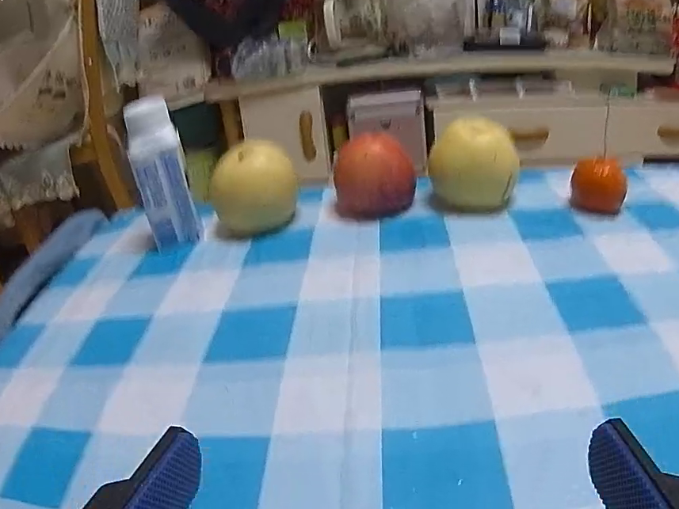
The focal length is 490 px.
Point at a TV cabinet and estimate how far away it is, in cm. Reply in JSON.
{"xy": [480, 92], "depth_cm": 132.8}
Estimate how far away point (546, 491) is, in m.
0.19
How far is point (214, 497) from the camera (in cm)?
20.0
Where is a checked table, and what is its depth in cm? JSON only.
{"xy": [402, 369], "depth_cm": 26.3}
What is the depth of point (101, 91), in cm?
110.3
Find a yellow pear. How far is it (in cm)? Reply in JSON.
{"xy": [253, 187], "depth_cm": 38.7}
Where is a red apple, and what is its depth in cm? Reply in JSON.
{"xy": [375, 174], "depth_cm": 39.3}
